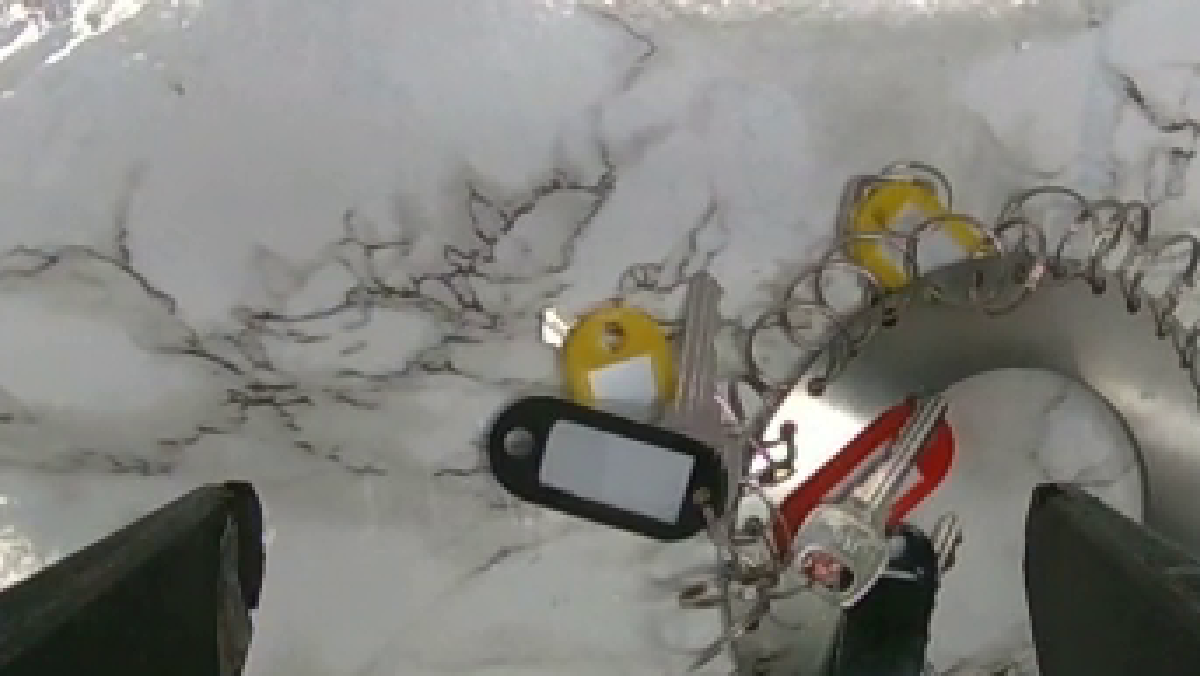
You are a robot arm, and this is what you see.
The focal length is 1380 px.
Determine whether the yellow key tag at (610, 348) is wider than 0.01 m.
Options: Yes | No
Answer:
Yes
